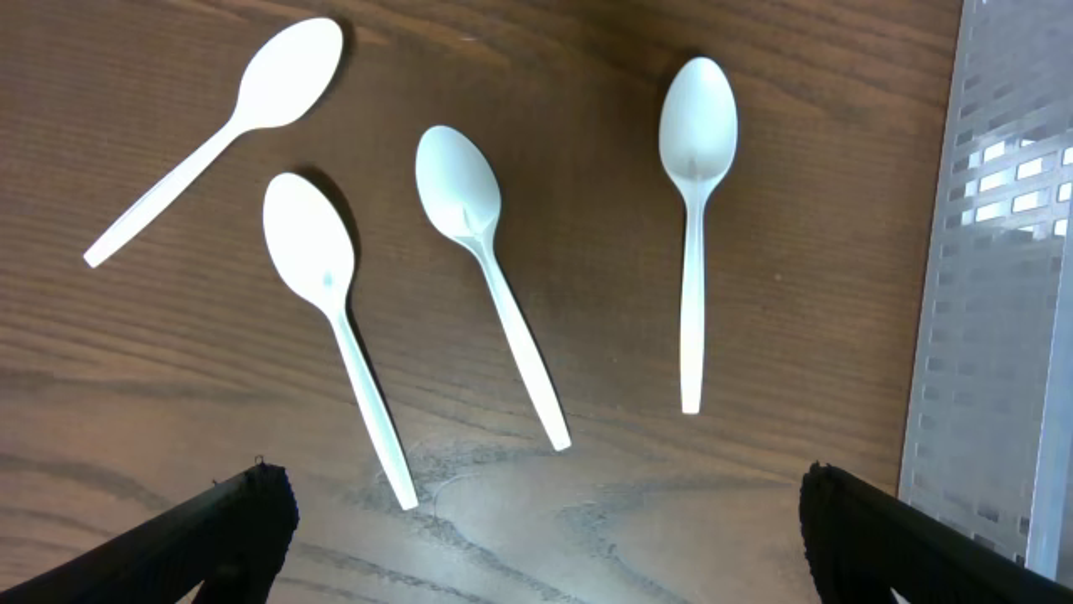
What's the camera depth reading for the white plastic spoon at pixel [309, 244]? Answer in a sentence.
The white plastic spoon at pixel [309, 244] sits 25.8 cm from the camera.
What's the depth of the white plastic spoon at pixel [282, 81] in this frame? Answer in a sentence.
The camera sees the white plastic spoon at pixel [282, 81] at a depth of 25.9 cm.
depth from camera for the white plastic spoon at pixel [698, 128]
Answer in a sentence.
The depth of the white plastic spoon at pixel [698, 128] is 25.9 cm.
